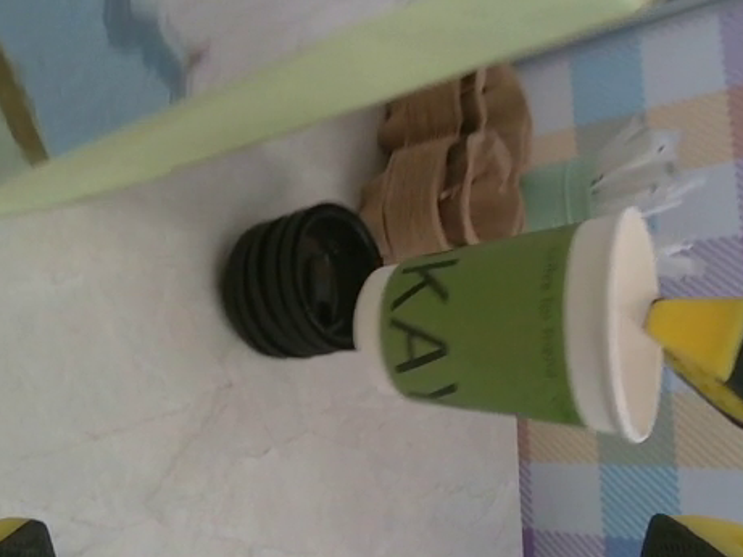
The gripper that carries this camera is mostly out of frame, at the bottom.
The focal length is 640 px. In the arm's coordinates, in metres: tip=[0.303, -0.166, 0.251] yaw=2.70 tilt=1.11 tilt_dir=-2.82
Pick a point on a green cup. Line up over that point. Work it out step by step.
Green cup: pixel (524, 324)
Where the gripper would land: left of the picture
Error right in the picture ≈ 0.136 m
Error up in the picture ≈ 0.058 m
Picture right, in the arm's axes = (cos(yaw), sin(yaw)) = (cos(2.70), sin(2.70)) = (-0.904, 0.427)
Picture up, in the arm's axes = (-sin(yaw), cos(yaw)) = (-0.427, -0.904)
Move = error right × picture right + error up × picture up = 0.136 × (-0.904, 0.427) + 0.058 × (-0.427, -0.904) = (-0.148, 0.006) m
Target = tip + move = (0.303, -0.166) + (-0.148, 0.006) = (0.155, -0.160) m
Distance to move = √((-0.148)² + 0.006²) = 0.148 m
Lined up to begin with (within 0.02 m)? 0.148 ≥ 0.02, so no
